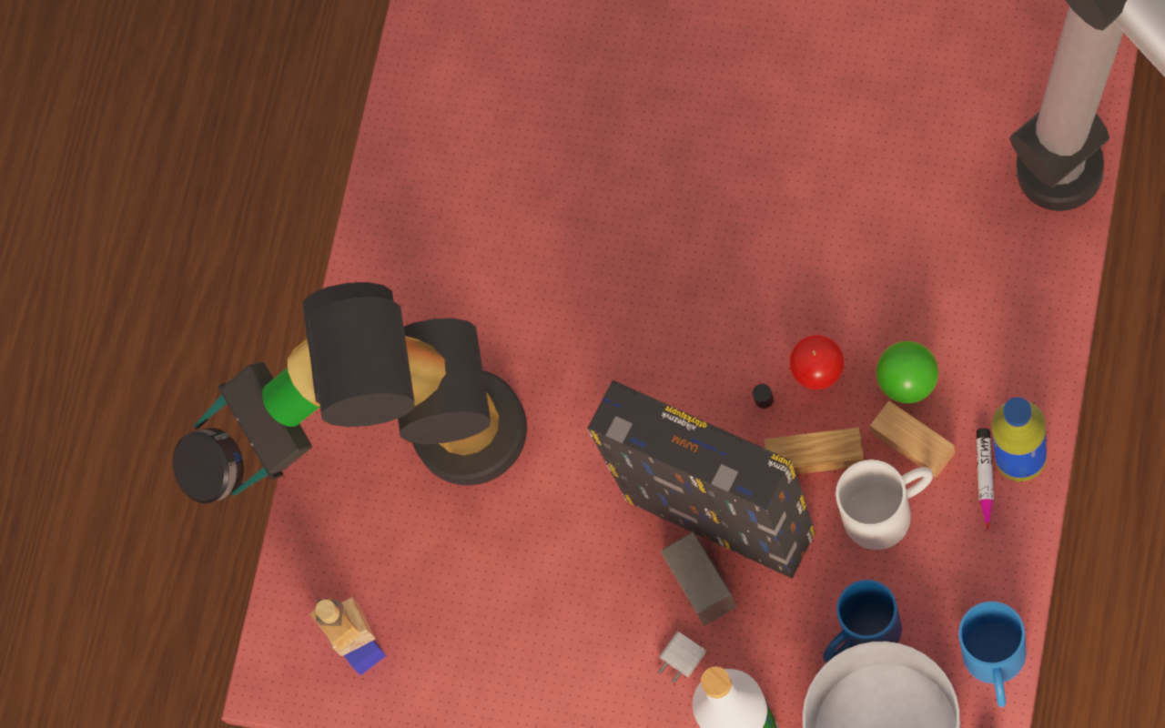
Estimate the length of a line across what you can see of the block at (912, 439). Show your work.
Actual size ≈ 9.6 cm
Opposite edges: (878, 415), (947, 463)
Size in pixels = √((947 − 878)² + (463 − 415)²) = 84 px
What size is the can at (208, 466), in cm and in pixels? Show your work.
Actual size ≈ 8.4 cm
Opposite edges: (196, 430), (219, 499)
Size in pixels = √((219 − 196)² + (499 − 430)²) = 73 px
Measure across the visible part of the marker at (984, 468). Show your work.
Actual size ≈ 11.7 cm
Opposite edges: (982, 428), (987, 529)
Size in pixels = √((987 − 982)² + (529 − 428)²) = 101 px
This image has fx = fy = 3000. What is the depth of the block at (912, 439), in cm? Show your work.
Distance from the camera = focal length × actual size / size in pixels = 3000 × 9.6 / 84 = 342.9 cm
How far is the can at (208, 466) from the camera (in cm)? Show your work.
Distance from the camera = focal length × actual size / size in pixels = 3000 × 8.4 / 73 = 345.2 cm
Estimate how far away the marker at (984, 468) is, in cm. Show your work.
Distance from the camera = focal length × actual size / size in pixels = 3000 × 11.7 / 101 = 347.5 cm
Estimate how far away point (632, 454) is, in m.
3.21
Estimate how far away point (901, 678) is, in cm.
335.4
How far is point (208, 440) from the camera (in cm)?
345.8
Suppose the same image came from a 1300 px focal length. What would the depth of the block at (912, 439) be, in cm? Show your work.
Distance from the camera = focal length × actual size / size in pixels = 1300 × 9.6 / 84 = 148.6 cm
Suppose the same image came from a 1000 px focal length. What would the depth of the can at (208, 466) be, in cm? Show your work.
Distance from the camera = focal length × actual size / size in pixels = 1000 × 8.4 / 73 = 115.1 cm
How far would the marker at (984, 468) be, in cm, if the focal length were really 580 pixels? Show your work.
Distance from the camera = focal length × actual size / size in pixels = 580 × 11.7 / 101 = 67.2 cm
